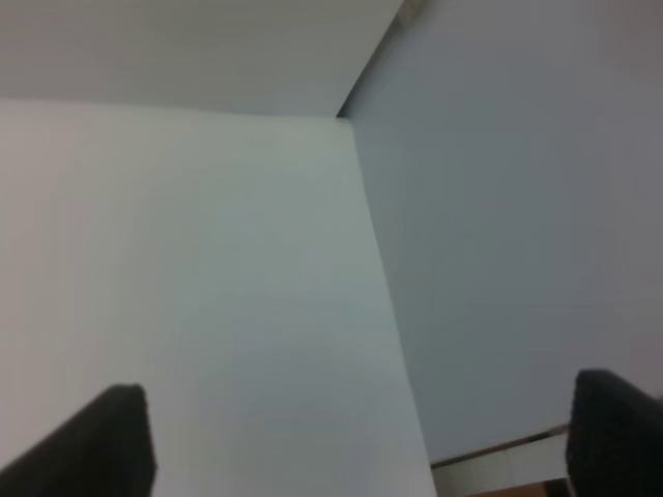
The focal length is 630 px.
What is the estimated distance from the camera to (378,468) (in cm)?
55.3

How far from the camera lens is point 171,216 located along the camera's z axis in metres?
0.596

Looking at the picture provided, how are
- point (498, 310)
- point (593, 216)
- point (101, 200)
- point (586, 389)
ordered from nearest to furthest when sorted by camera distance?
1. point (586, 389)
2. point (593, 216)
3. point (498, 310)
4. point (101, 200)

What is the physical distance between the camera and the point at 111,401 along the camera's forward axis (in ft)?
0.352

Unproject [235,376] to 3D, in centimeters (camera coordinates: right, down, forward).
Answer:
(-8.5, 11.0, 54.8)

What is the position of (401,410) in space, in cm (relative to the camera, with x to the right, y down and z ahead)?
(6.3, 14.9, 58.6)

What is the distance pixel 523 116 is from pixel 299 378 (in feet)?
0.954

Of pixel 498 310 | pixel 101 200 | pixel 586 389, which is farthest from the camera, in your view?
pixel 101 200

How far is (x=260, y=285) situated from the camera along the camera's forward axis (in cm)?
59.5

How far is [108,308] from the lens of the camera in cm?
53.8

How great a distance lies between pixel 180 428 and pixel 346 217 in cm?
27.0

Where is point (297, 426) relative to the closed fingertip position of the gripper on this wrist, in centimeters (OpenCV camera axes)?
(-3.4, 12.3, 42.7)

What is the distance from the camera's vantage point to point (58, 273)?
1.762 feet

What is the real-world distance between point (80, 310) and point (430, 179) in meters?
0.328

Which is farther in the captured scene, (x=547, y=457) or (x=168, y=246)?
(x=168, y=246)

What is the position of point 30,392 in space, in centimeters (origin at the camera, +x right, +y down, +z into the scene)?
(-23.3, 11.0, 49.0)

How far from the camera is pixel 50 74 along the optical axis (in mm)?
568

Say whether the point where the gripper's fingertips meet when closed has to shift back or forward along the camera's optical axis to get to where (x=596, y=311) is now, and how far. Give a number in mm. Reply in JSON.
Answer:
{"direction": "forward", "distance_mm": 296}

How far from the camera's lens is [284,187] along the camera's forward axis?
654mm

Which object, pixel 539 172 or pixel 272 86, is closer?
pixel 539 172

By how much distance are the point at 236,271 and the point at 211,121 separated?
0.565 ft

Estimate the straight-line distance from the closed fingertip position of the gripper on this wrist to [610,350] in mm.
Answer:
337

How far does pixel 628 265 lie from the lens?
0.392m

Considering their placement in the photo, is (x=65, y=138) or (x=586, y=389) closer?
(x=586, y=389)

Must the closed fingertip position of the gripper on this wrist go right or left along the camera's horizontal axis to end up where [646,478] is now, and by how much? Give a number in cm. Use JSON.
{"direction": "right", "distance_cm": 4.3}

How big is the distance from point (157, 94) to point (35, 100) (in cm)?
11.1

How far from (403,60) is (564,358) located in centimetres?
33.7
